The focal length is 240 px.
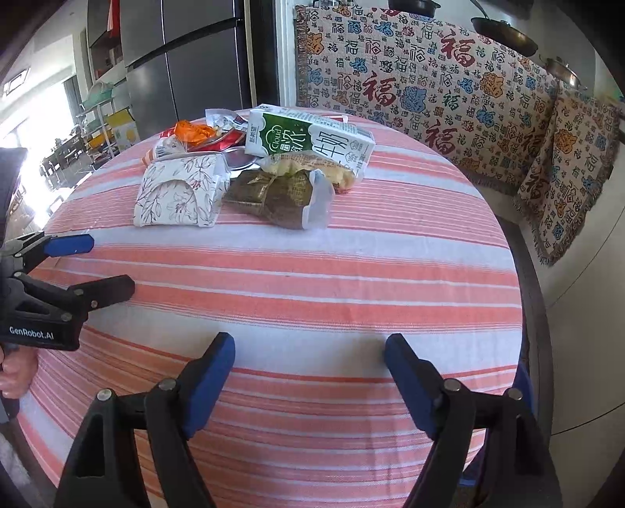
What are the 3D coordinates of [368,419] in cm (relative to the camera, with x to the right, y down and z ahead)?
(2.8, 7.5, 9.6)

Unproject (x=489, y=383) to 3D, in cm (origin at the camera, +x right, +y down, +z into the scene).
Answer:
(10.3, 6.8, 9.6)

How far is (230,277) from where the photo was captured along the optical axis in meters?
0.14

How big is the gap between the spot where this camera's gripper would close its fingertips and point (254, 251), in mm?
64

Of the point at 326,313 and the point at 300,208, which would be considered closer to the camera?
the point at 326,313

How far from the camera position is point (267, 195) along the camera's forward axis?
0.16 m

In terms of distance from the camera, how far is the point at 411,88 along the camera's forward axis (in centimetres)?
53.2

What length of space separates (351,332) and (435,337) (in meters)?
0.05

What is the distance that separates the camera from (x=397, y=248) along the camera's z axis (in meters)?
0.15

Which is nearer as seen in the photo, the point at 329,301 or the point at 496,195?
the point at 329,301

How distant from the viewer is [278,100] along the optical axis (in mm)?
664

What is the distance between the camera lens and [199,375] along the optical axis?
0.253 ft

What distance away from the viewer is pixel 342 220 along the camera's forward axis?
0.17m

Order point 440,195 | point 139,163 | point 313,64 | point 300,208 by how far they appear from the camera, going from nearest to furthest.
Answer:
1. point 300,208
2. point 440,195
3. point 139,163
4. point 313,64

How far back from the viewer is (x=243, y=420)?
9.6cm

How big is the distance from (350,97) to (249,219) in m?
0.71

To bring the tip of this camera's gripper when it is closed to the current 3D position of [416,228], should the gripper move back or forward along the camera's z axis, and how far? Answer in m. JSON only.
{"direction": "forward", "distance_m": 0.041}

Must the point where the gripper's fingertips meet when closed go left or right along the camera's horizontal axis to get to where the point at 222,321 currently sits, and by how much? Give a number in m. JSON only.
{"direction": "left", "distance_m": 0.050}

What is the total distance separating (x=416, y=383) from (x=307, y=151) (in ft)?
0.62

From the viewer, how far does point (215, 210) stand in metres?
0.17

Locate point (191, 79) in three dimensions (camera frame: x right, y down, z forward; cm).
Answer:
(-48.1, -75.6, 65.2)

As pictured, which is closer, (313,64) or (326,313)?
(326,313)

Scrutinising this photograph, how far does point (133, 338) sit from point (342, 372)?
0.13 metres

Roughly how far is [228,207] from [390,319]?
148 mm

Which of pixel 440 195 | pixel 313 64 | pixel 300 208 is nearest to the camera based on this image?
pixel 300 208

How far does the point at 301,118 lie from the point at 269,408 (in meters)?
0.21

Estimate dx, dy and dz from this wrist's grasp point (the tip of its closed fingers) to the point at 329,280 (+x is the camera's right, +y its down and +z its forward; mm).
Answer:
(10, -28, 9)
